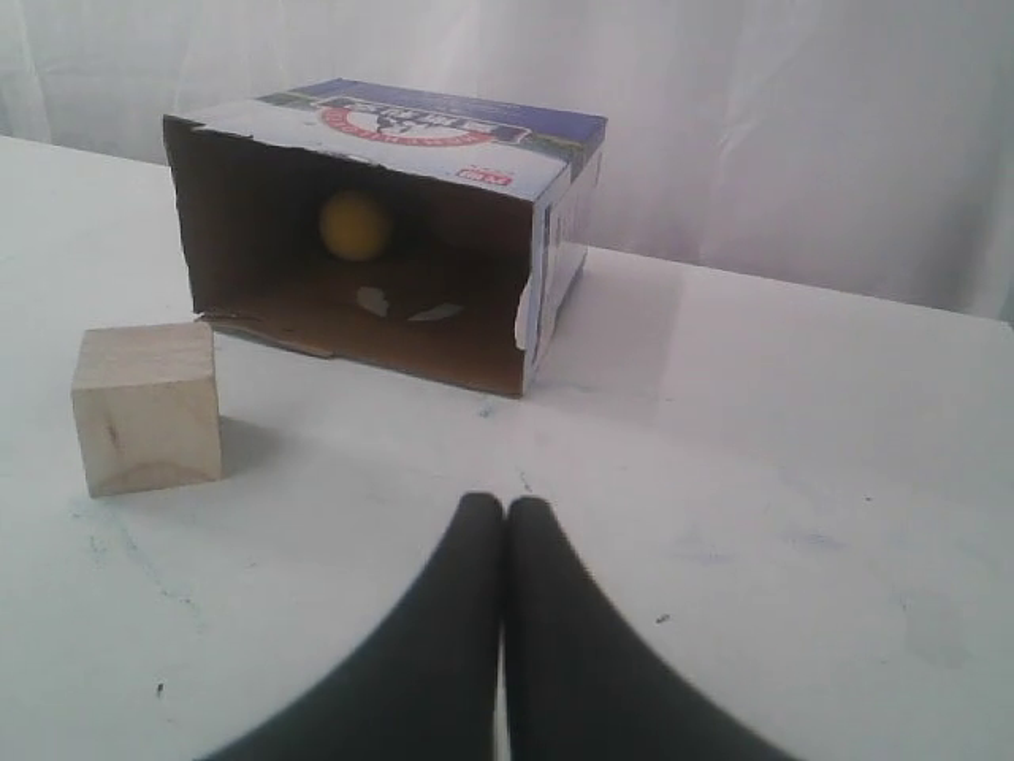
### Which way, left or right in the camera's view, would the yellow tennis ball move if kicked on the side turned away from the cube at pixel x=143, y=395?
left

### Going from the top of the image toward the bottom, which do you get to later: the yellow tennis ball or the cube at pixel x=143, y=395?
the cube

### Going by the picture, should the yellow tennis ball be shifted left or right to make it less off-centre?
right

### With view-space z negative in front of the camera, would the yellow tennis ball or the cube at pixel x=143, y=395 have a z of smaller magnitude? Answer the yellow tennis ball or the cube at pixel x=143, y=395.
the cube

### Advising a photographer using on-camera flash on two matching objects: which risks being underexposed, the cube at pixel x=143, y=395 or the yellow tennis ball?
the yellow tennis ball

